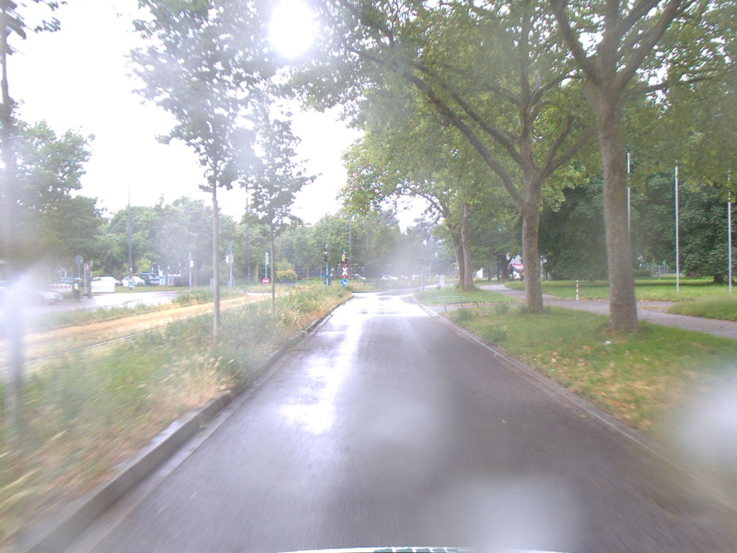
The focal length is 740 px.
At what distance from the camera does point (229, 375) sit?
9.83 meters

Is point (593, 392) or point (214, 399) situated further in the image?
point (593, 392)

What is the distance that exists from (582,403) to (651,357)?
319 centimetres

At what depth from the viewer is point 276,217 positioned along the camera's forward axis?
2053 cm

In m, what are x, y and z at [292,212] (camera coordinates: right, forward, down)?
(-2.04, 20.05, -1.63)

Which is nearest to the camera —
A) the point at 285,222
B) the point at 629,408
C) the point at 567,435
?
the point at 567,435

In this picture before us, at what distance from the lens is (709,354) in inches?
472

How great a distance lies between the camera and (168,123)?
45.5 feet

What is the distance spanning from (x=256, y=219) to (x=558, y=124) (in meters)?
13.9

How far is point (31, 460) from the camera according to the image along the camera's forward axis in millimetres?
5146

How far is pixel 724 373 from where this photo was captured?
9.75m

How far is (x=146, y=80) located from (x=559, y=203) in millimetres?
33474

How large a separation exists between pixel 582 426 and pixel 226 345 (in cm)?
567

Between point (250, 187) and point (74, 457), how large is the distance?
1509 cm

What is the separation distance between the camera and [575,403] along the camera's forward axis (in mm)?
8992

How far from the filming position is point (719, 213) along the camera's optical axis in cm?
4316

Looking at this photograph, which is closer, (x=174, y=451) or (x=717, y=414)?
(x=174, y=451)

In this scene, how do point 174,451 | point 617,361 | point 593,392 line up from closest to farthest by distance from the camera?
point 174,451 < point 593,392 < point 617,361

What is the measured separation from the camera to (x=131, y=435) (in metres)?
6.33

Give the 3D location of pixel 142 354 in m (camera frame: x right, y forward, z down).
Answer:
(-3.65, 12.12, 1.19)

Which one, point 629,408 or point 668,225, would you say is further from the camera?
point 668,225

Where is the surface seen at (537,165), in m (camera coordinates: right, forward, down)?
(6.63, 28.89, -4.14)

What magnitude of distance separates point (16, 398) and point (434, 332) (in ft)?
48.5
